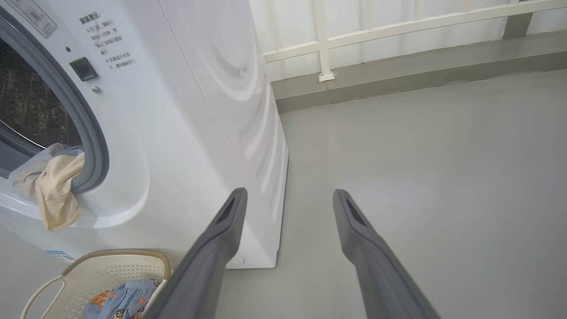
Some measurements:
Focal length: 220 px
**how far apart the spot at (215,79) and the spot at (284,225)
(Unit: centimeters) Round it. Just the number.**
40

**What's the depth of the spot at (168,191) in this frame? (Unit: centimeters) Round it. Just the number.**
32

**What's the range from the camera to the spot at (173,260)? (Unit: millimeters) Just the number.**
469

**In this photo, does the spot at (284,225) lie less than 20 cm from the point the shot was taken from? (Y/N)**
N

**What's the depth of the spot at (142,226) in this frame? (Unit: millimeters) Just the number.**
392

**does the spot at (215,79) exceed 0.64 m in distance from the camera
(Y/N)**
N

